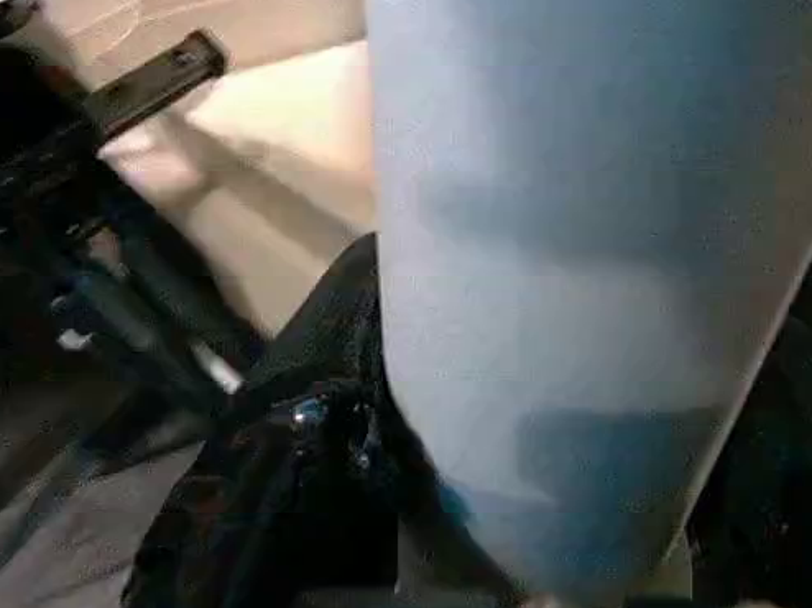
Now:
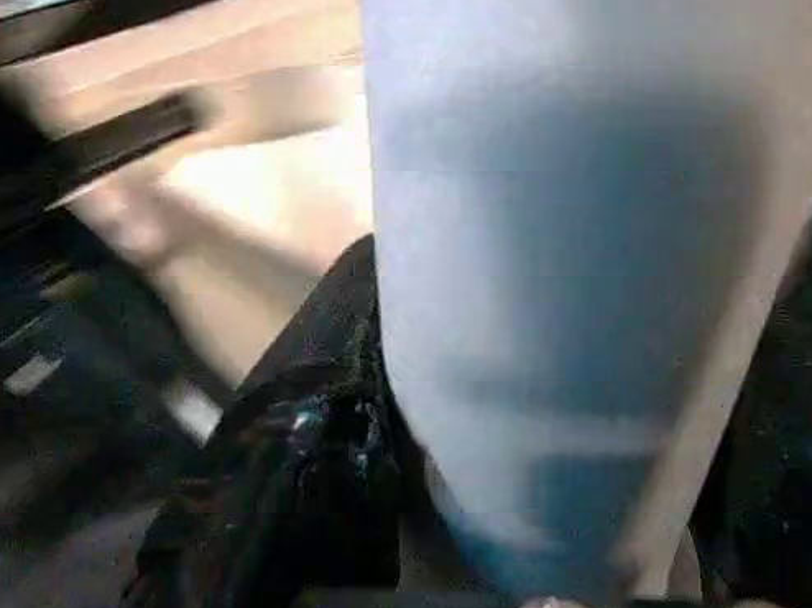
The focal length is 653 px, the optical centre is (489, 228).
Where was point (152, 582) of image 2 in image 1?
on the gripper
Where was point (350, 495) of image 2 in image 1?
on the gripper
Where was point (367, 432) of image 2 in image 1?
on the gripper
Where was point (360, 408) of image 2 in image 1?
on the gripper
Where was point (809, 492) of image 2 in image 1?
on the gripper
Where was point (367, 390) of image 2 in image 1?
on the gripper
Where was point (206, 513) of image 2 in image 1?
on the gripper
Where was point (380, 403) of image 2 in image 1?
on the gripper
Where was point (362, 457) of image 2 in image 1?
on the gripper
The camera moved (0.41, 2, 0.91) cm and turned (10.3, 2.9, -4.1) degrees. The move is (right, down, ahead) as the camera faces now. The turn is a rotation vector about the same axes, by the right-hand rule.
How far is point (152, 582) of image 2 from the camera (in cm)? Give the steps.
In image 1: it moves with the camera, so can't triangulate
Depth ≈ 5.1 cm
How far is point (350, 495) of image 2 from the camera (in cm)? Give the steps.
In image 1: it moves with the camera, so can't triangulate
Depth ≈ 6.7 cm
